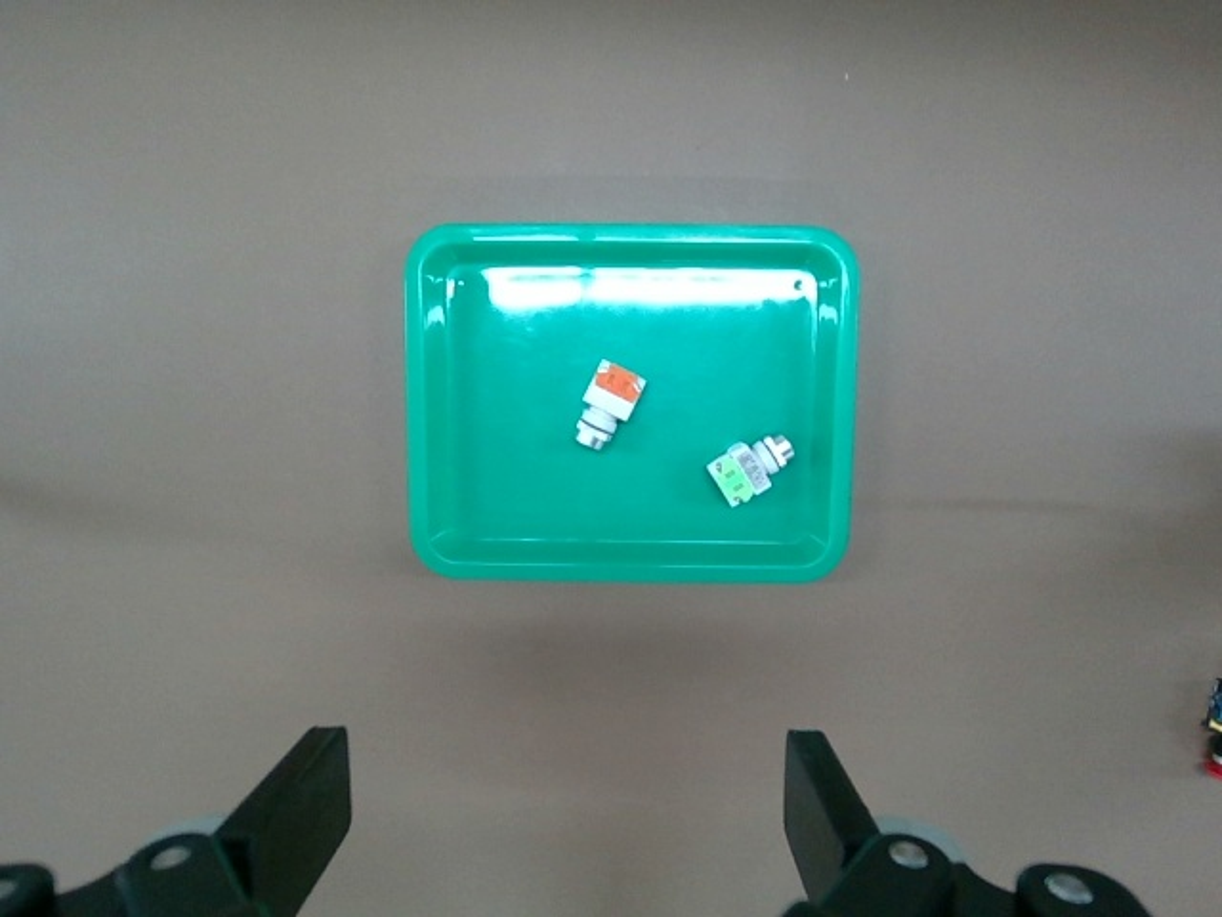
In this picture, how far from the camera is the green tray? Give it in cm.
56.8 cm
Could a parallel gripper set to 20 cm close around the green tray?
no
